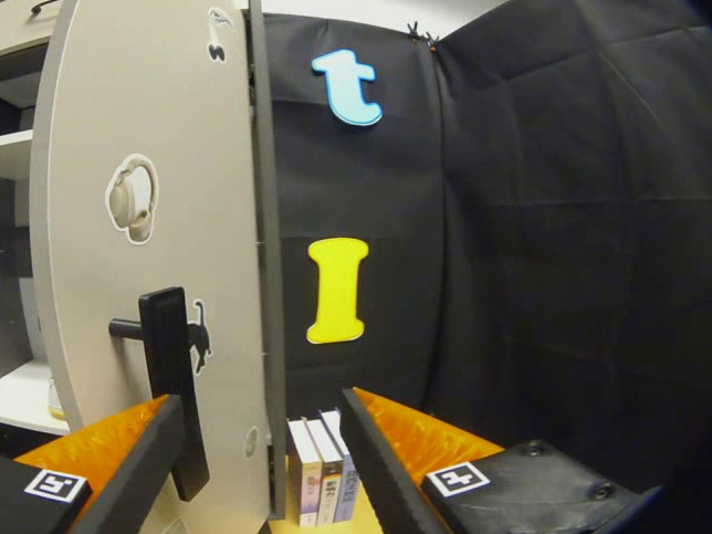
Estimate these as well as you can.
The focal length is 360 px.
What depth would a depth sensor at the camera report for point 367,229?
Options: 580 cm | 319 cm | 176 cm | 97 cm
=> 97 cm
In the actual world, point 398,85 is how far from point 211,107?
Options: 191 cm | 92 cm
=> 92 cm
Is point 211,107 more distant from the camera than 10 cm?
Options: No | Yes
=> Yes
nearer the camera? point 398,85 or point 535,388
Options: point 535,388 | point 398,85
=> point 535,388
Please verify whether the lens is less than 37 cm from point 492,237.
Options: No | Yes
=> No
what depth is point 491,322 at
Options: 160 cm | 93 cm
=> 93 cm
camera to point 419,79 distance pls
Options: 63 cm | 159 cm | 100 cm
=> 100 cm
